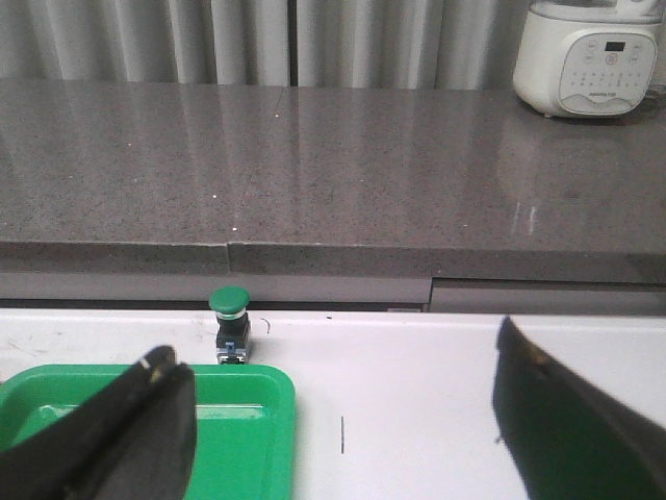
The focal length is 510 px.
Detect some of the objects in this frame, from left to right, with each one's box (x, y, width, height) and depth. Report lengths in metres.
green plastic tray: [0, 365, 294, 135]; 0.470 m
black bottle with green cap: [209, 286, 42, 78]; 0.491 m

